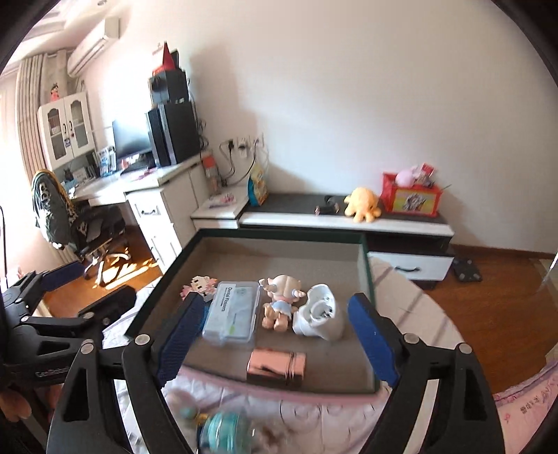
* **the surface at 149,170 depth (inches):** 44.3
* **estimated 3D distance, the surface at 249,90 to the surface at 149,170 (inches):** 30.8
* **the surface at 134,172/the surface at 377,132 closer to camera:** surface at 377,132
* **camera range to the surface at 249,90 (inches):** 41.0
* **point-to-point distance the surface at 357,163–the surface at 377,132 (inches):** 9.1
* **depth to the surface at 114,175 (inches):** 55.3
